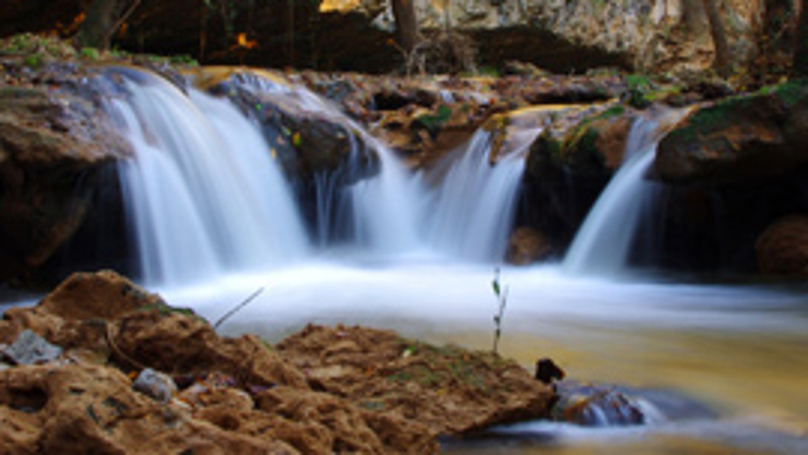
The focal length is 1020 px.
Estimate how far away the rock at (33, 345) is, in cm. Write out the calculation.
Edges: (3, 349), (62, 349)
True size ≈ 20.2 cm
Size in pixels = 62 − 3 = 59 px
Depth = focal length × true size ÷ size in pixels = 1020 × 20.2 ÷ 59 = 349.2 cm
